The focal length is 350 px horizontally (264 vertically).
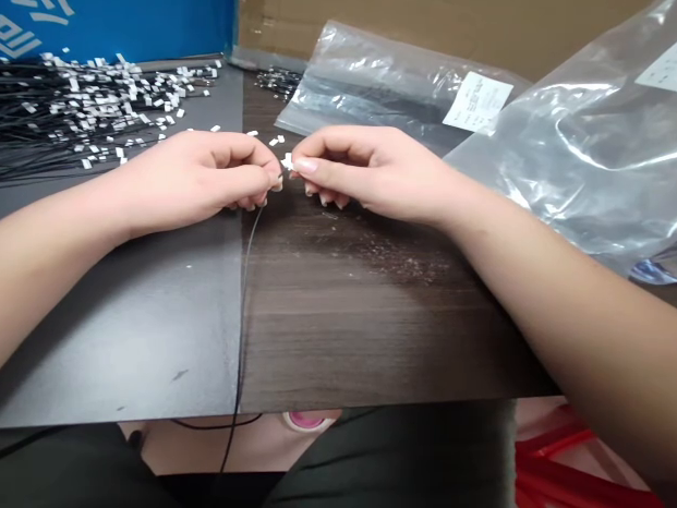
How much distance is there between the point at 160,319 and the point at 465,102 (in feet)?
1.240

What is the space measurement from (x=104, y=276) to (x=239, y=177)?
0.141 metres

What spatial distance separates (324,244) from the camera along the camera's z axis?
286 millimetres

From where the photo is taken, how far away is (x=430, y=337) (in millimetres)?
275

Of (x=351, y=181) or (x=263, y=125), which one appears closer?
(x=351, y=181)

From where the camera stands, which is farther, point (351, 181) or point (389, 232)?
point (389, 232)

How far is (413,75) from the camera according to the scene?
33.6 centimetres

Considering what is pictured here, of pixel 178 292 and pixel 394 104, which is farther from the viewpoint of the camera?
pixel 394 104

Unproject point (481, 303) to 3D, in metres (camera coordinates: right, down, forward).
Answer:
(0.110, 0.050, 0.303)

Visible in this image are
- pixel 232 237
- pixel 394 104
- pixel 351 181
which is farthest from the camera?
pixel 394 104

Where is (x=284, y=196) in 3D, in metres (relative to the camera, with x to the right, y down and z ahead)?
(-0.047, -0.067, 0.296)

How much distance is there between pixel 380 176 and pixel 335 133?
53 mm

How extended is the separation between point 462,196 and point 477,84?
0.727 ft

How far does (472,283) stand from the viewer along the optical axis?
306 millimetres

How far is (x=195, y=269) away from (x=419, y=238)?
0.623 ft

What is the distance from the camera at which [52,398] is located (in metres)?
0.191

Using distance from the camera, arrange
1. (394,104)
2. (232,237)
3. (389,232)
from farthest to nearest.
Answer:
1. (394,104)
2. (389,232)
3. (232,237)

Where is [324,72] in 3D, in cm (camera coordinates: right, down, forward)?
(-1.4, -24.1, 32.9)

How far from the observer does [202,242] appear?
0.843ft

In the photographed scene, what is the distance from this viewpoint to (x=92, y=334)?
21.0 centimetres

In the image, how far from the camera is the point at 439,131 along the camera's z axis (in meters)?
0.361

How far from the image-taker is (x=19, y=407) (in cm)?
18.5

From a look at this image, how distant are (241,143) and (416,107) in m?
0.219
